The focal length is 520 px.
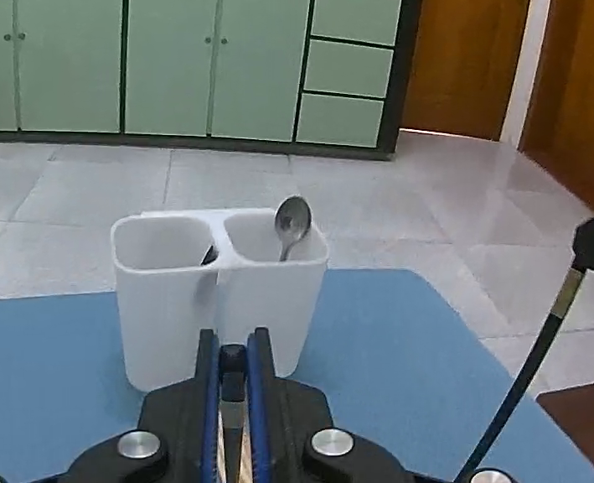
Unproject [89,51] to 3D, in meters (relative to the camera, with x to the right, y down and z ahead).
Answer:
(-0.811, -0.751, 1.813)

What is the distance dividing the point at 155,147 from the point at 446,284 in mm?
1308

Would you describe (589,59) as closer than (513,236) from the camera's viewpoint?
No

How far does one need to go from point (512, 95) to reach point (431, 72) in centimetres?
57.3

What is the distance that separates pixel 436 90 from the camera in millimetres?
2701

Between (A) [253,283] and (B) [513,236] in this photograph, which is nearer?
(A) [253,283]

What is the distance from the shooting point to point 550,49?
2.507m

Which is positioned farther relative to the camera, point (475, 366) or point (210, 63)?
point (210, 63)

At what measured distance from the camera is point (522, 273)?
1.631m

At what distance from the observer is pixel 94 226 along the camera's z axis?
4.897 ft

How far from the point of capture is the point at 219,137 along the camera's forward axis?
6.917 feet

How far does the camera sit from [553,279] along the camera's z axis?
5.306 feet

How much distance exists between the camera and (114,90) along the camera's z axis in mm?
1922

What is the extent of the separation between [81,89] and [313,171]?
1013mm

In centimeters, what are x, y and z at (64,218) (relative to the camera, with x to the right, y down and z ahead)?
(-73.0, -6.8, 150.6)

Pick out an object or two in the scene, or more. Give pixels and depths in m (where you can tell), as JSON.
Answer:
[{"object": "metal spoon", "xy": [291, 225], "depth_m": 0.394}, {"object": "dark chopstick", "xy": [229, 445]}, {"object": "white two-compartment holder", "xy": [224, 302], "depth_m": 0.349}]

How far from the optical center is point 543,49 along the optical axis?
2506 mm

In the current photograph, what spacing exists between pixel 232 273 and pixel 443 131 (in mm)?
2749
